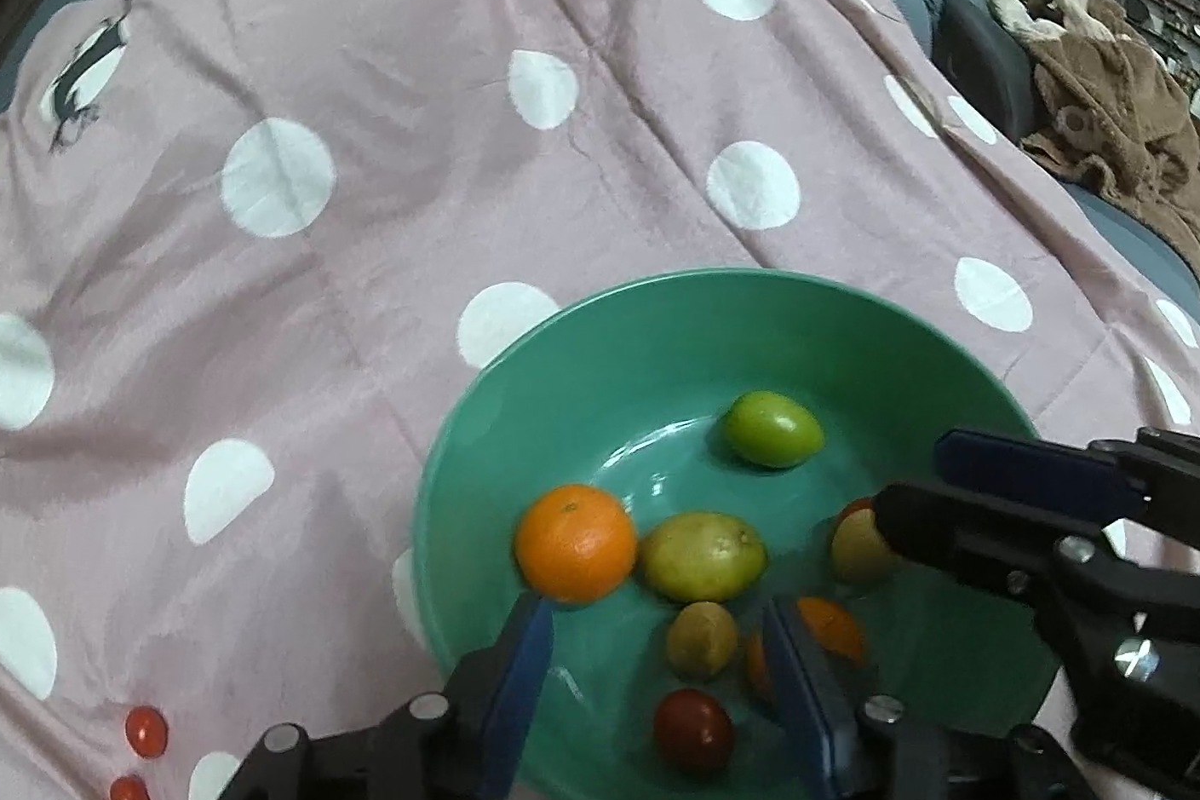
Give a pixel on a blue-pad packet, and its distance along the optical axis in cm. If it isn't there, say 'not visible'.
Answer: not visible
What is the distance between the camera and the red tomato at (692, 729)? Report lengths in cm. Round it. If it isn't there, say 'not visible'.
Answer: 15
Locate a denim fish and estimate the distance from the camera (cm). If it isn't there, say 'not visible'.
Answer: not visible
Find a yellow-green lemon and give the pixel. If it isn't there, say 'not visible'.
Answer: (705, 559)
